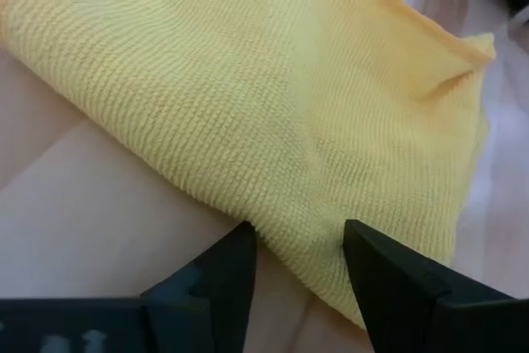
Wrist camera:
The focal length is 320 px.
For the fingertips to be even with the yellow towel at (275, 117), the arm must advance 6 mm.
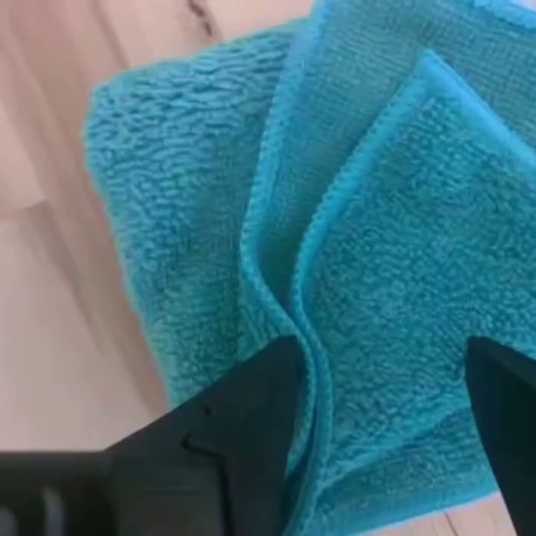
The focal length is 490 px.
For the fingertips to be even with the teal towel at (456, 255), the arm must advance 15 mm.
